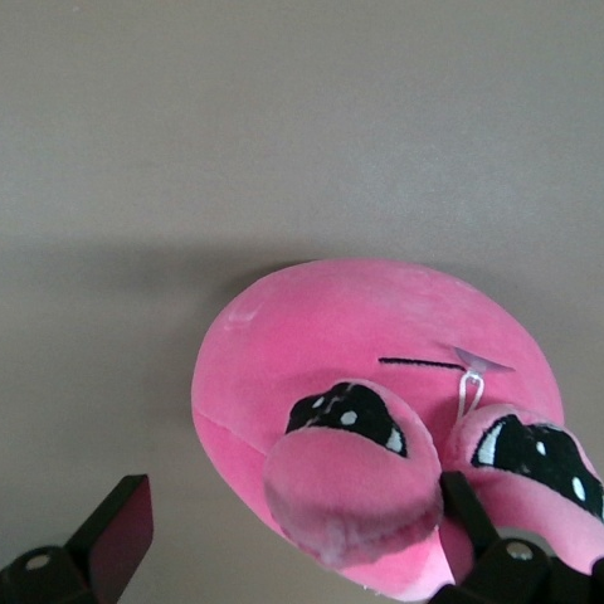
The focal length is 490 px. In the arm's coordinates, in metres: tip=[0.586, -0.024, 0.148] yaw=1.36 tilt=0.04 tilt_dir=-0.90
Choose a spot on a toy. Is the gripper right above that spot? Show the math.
Toy: pixel (354, 380)
Spot straight below the gripper: (295, 481)
Error right in the picture ≈ 0.021 m
Error up in the picture ≈ 0.033 m
Picture right, in the arm's axes = (cos(yaw), sin(yaw)) = (cos(1.36), sin(1.36)) = (0.209, 0.978)
Picture up, in the arm's axes = (-sin(yaw), cos(yaw)) = (-0.978, 0.209)
Move = error right × picture right + error up × picture up = 0.021 × (0.209, 0.978) + 0.033 × (-0.978, 0.209) = (-0.028, 0.027) m
Target = tip + move = (0.586, -0.024) + (-0.028, 0.027) = (0.558, 0.003) m
Length of the move = √((-0.028)² + 0.027²) = 0.039 m
Lined up (within 0.02 m)? 0.039 ≥ 0.02, so no
